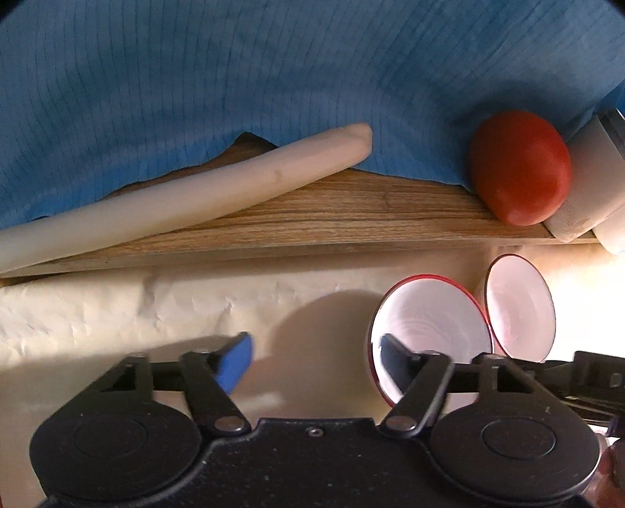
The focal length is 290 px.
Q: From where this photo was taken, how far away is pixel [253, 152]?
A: 4.9 in
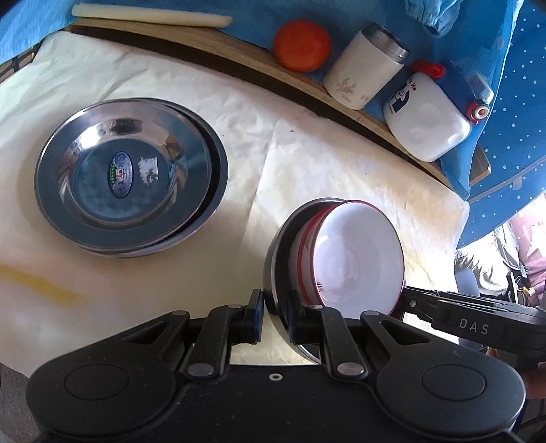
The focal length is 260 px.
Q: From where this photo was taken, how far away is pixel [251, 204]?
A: 8.8 in
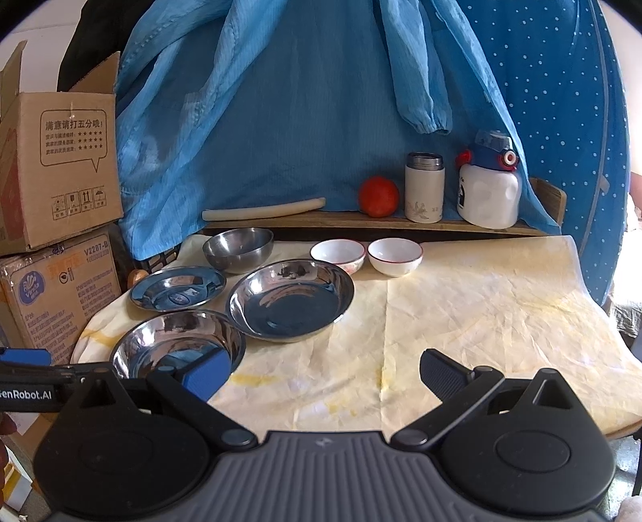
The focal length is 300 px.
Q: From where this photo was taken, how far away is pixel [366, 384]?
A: 10.5 in
